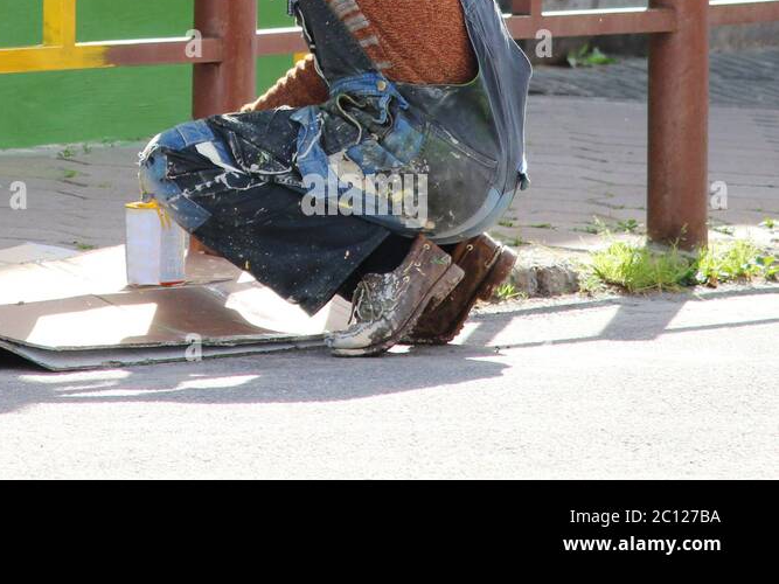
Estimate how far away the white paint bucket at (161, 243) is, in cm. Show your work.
Opposite edges: (153, 200), (153, 286)
Physical size ≈ 18.8 cm
Size in pixels = 286 − 200 = 86 px
Focal length ≈ 5590 px
Depth = focal length × physical size ÷ size in pixels = 5590 × 18.8 ÷ 86 = 1222.0 cm
